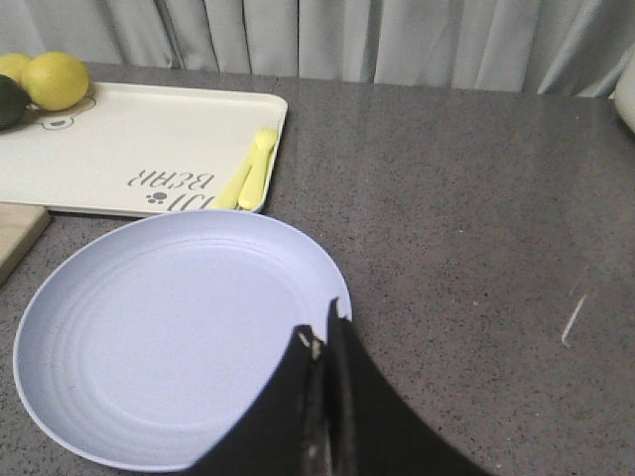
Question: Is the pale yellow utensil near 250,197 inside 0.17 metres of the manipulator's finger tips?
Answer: No

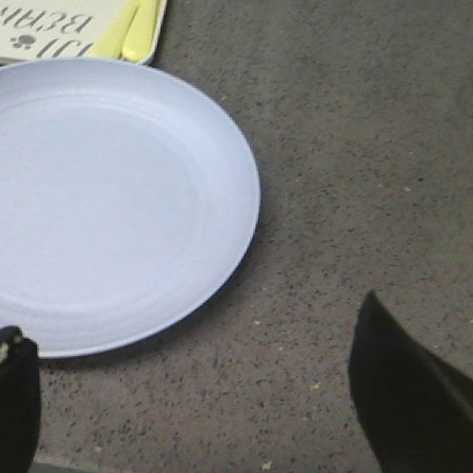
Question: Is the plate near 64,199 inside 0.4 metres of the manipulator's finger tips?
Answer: Yes

